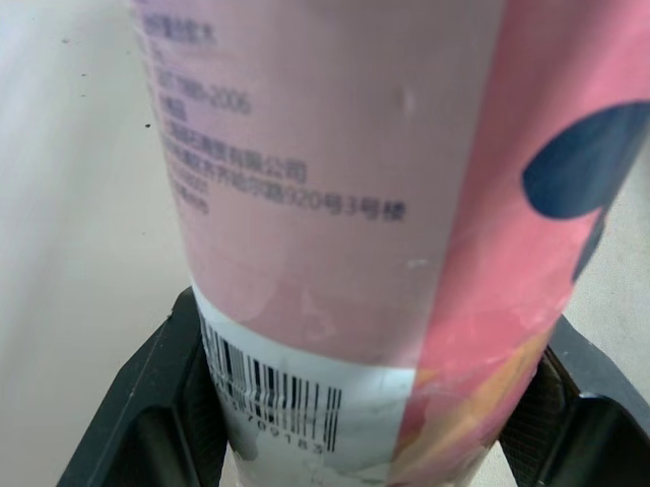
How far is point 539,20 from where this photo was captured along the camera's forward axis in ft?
0.12

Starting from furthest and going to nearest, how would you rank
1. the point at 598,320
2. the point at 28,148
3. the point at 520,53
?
the point at 28,148 > the point at 598,320 > the point at 520,53

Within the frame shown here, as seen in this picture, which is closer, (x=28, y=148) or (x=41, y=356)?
(x=41, y=356)

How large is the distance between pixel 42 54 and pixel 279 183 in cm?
17.9

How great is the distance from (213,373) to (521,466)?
56 mm

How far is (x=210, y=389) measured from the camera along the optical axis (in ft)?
0.22

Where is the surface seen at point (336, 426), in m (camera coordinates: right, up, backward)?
(0.001, -0.025, -0.054)

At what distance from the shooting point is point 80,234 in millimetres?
129

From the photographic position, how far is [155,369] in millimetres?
63

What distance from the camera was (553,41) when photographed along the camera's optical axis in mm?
37

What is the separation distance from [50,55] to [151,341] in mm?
158

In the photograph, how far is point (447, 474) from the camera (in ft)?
0.20

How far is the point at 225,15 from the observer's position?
3.8 cm

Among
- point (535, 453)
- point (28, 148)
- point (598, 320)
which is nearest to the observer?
point (535, 453)

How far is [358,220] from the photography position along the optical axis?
4.4cm

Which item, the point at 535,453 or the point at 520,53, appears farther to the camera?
the point at 535,453

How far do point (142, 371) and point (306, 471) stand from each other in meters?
0.03

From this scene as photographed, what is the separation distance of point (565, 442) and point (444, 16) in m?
0.06

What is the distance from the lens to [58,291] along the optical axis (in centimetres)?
12.1

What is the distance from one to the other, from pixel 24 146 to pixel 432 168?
0.16m

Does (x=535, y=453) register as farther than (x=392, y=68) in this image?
Yes

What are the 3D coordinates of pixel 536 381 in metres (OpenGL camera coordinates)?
(0.035, -0.023, -0.065)

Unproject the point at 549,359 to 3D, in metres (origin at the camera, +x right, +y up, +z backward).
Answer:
(0.036, -0.019, -0.064)
